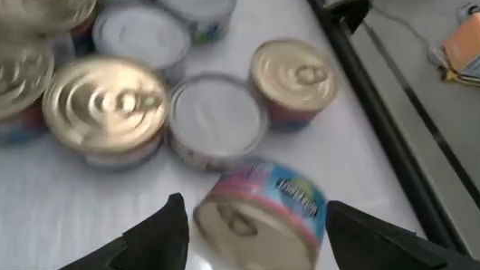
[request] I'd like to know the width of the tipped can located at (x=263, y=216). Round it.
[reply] Around 7 cm across.
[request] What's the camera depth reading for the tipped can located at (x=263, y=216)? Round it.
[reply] It's roughly 16 cm from the lens.
